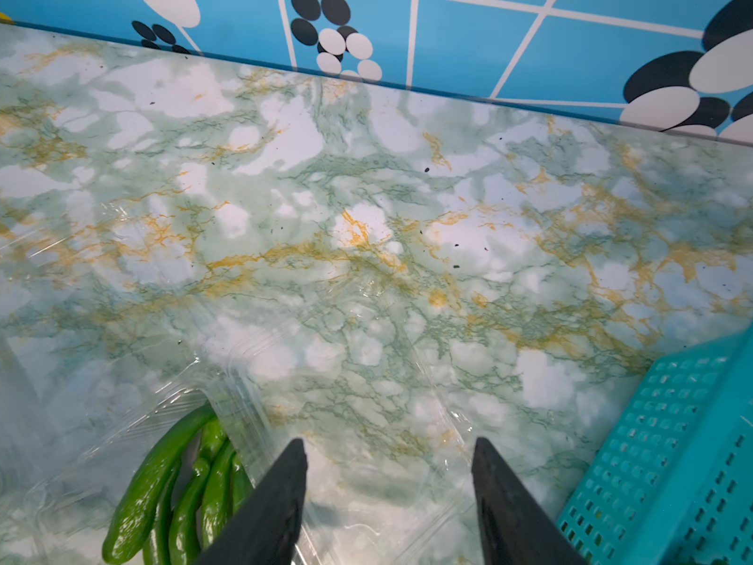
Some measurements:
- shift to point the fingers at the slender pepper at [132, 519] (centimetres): left by 16.1, down by 13.5
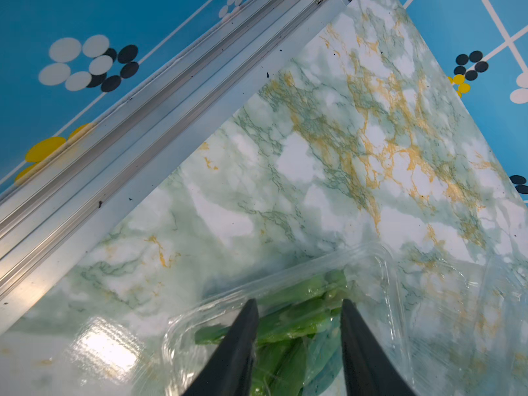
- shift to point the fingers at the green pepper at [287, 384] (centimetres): left by 0.6, down by 12.7
